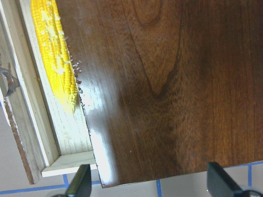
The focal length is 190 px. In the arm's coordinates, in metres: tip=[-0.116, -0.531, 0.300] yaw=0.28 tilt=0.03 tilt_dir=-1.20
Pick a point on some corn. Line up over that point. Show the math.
Corn: at (55, 61)
Spot straight below the gripper: (142, 132)
Error right in the image ~ -0.122 m
Error up in the image ~ 0.096 m
Image right, in the arm's axes = (cos(yaw), sin(yaw)) = (cos(0.28), sin(0.28)) = (0.961, 0.276)
Image up, in the arm's axes = (-sin(yaw), cos(yaw)) = (-0.276, 0.961)
Move = error right * image right + error up * image up = -0.122 * (0.961, 0.276) + 0.096 * (-0.276, 0.961) = (-0.144, 0.059) m
Goal = tip + move = (-0.116, -0.531) + (-0.144, 0.059) = (-0.260, -0.472) m
Distance to move = sqrt((-0.144)**2 + 0.059**2) = 0.156 m
Lined up before the move (within 0.02 m)? 0.156 >= 0.02, so no
